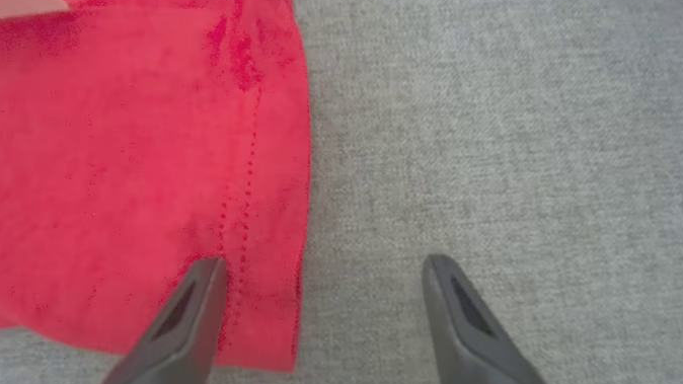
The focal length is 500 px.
**Question:** farther from camera: the point at (481, 336) or the point at (126, 136)?
**Answer:** I'd go with the point at (126, 136).

**Question:** How far is the point at (21, 0) from where the picture was taken, in cm?
**Answer:** Close to 12.3 centimetres.

**Question:** Could you estimate how far the point at (400, 171) is from the camera, in cm?
**Answer:** Depth: 12.0 centimetres.

**Question:** If I drew a straight line from the point at (151, 253) to the point at (400, 171), how long would it be, in cm?
**Answer:** I'd say 6.2 centimetres.

**Question:** Can you measure the point at (378, 35) to the point at (277, 242), in cm?
**Answer:** I get 6.1 centimetres.

**Question:** Please compute the straight-line distance between the point at (21, 0) and the point at (126, 136). I need it in cm.
**Answer:** About 4.0 centimetres, straight-line.

**Question:** Camera distance of the point at (277, 242), in cm?
**Answer:** Close to 11.5 centimetres.

